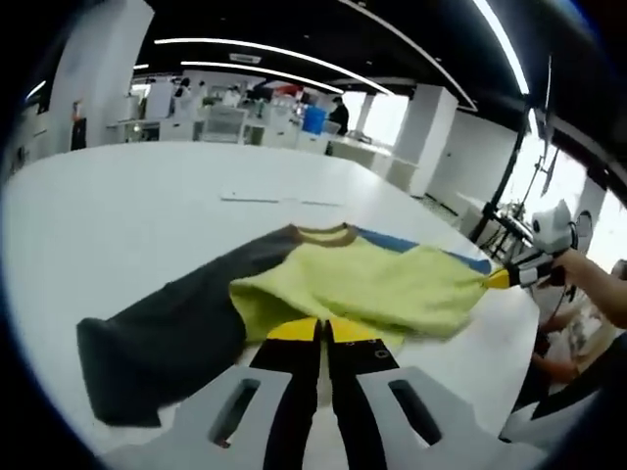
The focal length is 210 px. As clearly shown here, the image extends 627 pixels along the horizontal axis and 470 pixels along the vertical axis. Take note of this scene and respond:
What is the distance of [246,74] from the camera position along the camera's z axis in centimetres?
455.2

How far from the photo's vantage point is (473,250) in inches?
21.24

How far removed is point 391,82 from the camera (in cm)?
403.1

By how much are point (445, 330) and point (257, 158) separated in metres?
0.751

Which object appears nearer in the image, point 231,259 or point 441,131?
point 231,259

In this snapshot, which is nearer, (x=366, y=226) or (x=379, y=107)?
(x=366, y=226)

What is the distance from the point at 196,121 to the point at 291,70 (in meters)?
5.022

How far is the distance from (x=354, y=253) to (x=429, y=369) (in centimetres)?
22.0

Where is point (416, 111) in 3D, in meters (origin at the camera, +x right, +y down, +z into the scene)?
(2.046, -2.596, 3.613)

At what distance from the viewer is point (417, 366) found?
0.183 m

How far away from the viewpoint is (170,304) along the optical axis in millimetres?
166

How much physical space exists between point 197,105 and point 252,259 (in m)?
2.333

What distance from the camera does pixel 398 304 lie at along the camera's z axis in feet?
0.810

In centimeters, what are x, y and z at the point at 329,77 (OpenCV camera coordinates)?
(23.8, -485.3, 527.7)

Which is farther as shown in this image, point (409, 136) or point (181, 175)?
point (409, 136)

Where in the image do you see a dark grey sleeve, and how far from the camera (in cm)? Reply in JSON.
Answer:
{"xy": [157, 327], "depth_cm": 13.6}

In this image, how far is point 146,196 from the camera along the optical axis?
1.032 ft

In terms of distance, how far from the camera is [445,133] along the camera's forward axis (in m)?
3.631
